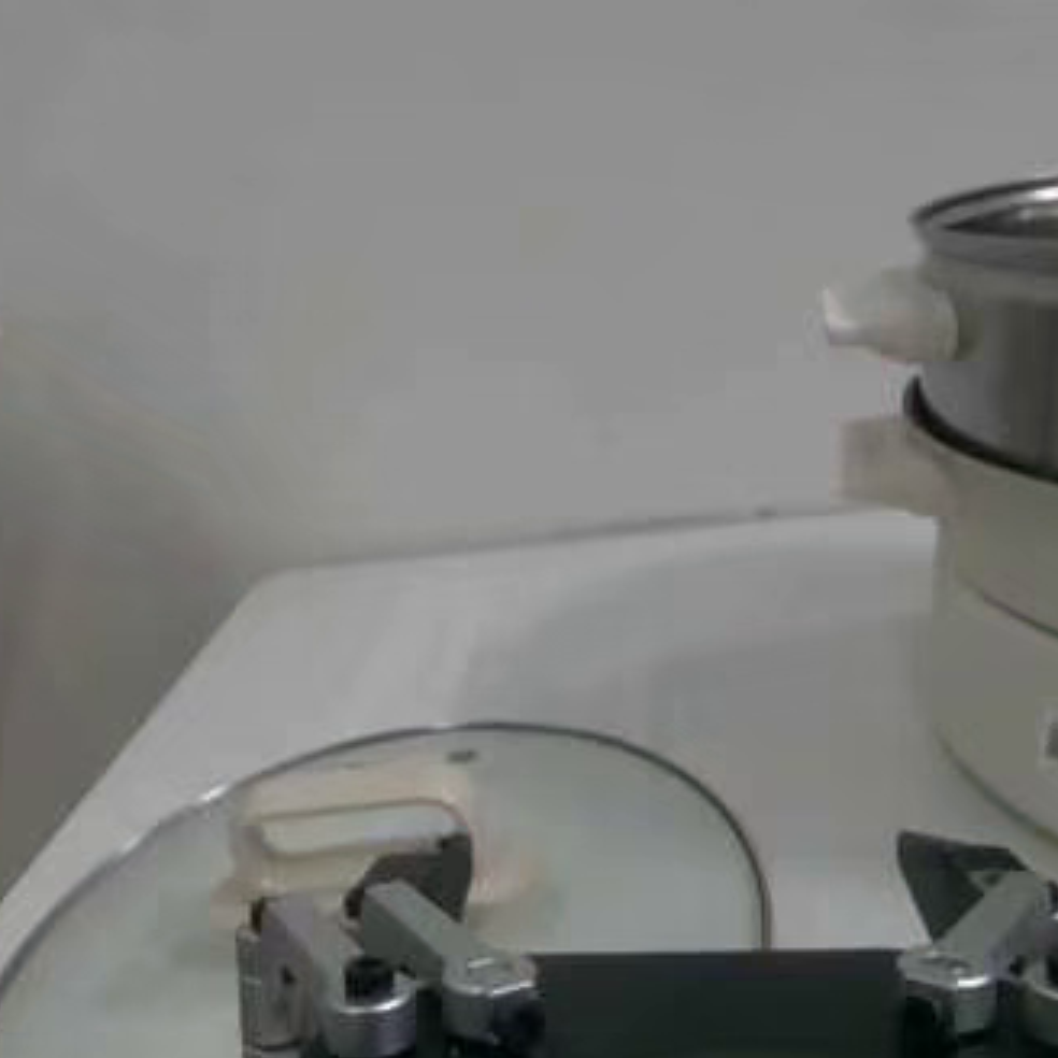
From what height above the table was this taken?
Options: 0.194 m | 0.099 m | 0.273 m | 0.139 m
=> 0.273 m
